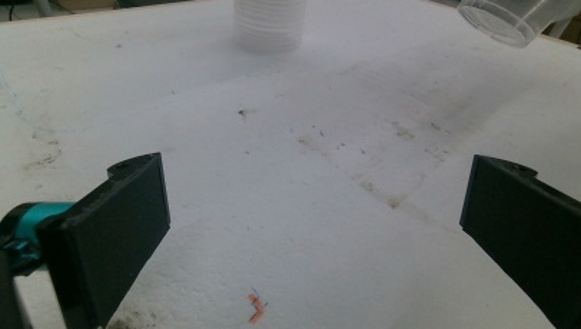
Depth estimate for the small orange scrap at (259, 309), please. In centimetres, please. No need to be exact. 12 cm
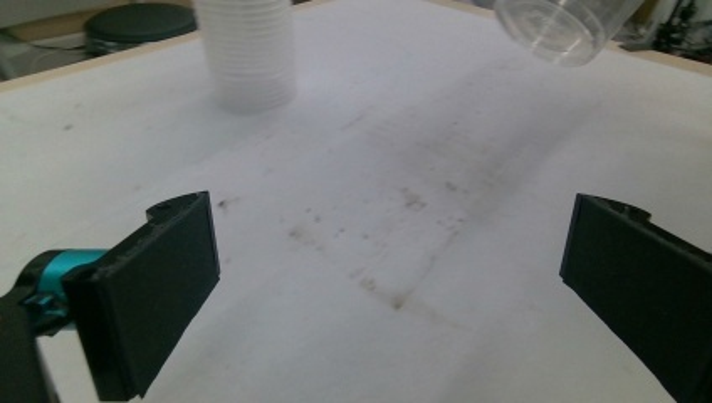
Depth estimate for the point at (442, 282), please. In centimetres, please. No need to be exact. 19 cm
